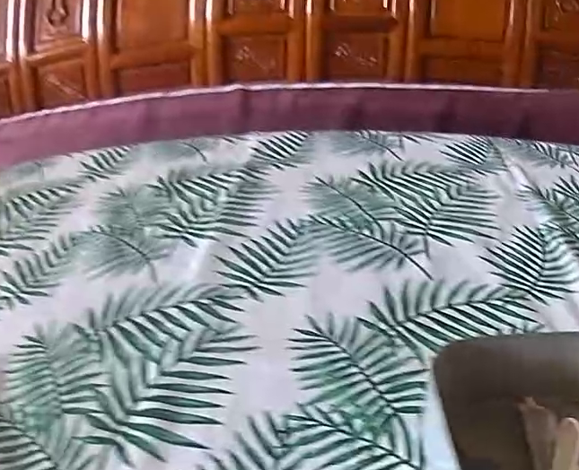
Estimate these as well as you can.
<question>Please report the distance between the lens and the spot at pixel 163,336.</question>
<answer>It's about 36.4 centimeters away.</answer>
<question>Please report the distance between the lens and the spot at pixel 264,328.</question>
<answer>It's about 36.2 centimeters away.</answer>
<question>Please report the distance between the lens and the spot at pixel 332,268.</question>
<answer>It's about 41.4 centimeters away.</answer>
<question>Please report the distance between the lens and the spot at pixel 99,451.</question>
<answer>It's about 28.5 centimeters away.</answer>
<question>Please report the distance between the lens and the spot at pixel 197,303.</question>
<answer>It's about 38.9 centimeters away.</answer>
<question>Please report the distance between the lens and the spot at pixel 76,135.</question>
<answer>It's about 105.6 centimeters away.</answer>
